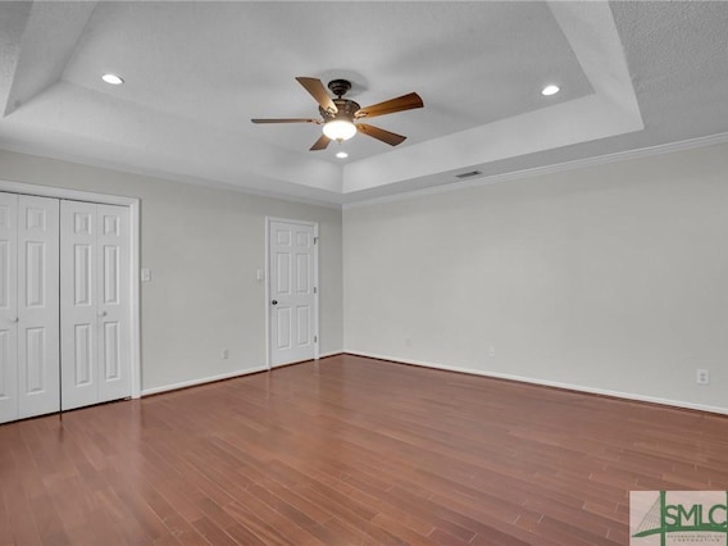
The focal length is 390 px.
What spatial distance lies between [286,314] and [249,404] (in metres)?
1.90

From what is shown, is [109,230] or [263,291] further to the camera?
[263,291]

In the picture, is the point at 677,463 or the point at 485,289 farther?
the point at 485,289

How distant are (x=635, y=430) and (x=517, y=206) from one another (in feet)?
8.61

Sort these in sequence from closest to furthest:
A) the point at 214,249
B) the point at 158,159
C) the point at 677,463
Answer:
the point at 677,463 < the point at 158,159 < the point at 214,249

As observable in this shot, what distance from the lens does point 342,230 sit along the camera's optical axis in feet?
22.0

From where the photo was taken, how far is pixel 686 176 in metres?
3.82

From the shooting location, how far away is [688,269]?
3.80 m

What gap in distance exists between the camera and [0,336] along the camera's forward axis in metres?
3.40

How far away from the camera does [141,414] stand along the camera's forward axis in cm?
371

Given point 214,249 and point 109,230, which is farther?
point 214,249

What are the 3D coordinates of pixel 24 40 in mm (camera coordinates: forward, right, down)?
(2103, -1877, -1287)

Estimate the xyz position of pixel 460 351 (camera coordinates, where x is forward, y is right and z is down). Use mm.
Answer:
(5289, 1287, 1053)

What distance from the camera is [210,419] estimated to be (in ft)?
11.8

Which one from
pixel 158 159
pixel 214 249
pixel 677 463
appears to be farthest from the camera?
pixel 214 249

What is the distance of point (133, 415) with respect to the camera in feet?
12.0

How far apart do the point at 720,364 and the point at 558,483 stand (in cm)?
241

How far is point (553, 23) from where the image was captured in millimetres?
2435

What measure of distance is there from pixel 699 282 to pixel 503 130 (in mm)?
2331

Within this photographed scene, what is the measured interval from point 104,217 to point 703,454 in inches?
220

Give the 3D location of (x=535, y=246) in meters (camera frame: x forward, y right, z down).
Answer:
(4.70, 2.01, -0.31)

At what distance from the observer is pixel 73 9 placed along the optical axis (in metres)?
2.03

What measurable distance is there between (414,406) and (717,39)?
3.42 m
